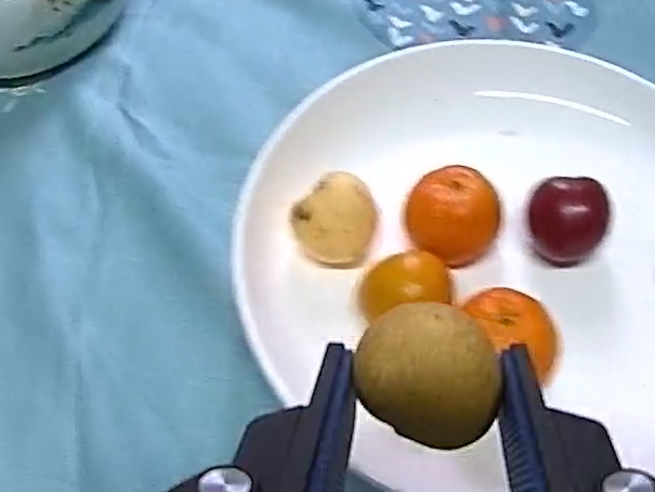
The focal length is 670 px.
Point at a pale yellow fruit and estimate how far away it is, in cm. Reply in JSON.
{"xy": [332, 217], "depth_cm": 27.4}
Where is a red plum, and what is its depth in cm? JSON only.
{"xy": [567, 217], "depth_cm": 28.4}
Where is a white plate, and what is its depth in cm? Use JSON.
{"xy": [511, 68], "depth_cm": 36.0}
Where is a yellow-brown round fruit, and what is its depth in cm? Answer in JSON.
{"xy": [427, 388], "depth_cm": 11.0}
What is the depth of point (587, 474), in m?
0.09
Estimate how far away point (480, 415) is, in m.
0.11
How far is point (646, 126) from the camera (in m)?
0.35
